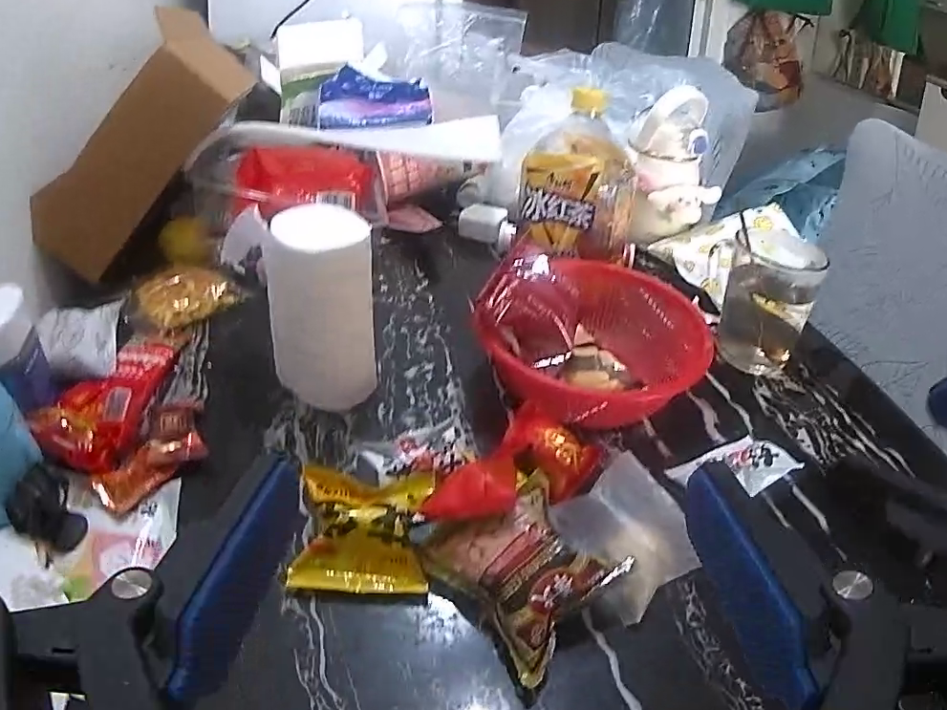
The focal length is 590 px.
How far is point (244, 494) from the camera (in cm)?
9.4
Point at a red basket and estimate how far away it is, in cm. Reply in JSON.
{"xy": [640, 318], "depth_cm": 48.7}
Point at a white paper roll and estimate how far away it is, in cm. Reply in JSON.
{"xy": [316, 258], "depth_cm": 34.5}
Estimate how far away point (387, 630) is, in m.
0.267
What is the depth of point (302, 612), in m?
0.269
